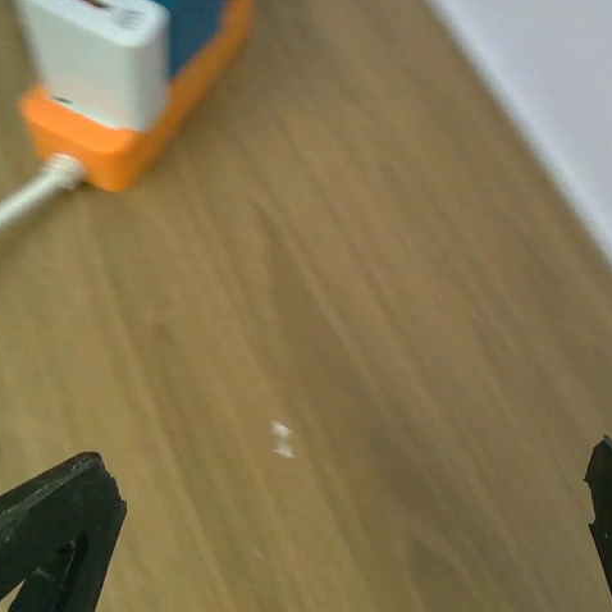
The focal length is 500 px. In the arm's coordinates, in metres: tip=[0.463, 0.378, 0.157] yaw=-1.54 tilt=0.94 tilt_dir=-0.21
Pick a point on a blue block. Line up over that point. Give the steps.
Blue block: at (193, 35)
Going straight down, the gripper lands at: (253, 515)
Offset right in the picture ~ -0.054 m
Offset up in the picture ~ 0.208 m
Picture right, in the arm's axes = (cos(yaw), sin(yaw)) = (cos(-1.54), sin(-1.54)) = (0.031, -1.000)
Picture up, in the arm's axes = (-sin(yaw), cos(yaw)) = (1.000, 0.031)
Move = offset right * picture right + offset up * picture up = -0.054 * (0.031, -1.000) + 0.208 * (1.000, 0.031) = (0.206, 0.060) m
New position = tip + move = (0.463, 0.378) + (0.206, 0.060) = (0.669, 0.438) m
Distance to move = sqrt(0.206**2 + 0.060**2) = 0.215 m
Lined up before the move (within 0.02 m)? 0.215 >= 0.02, so no
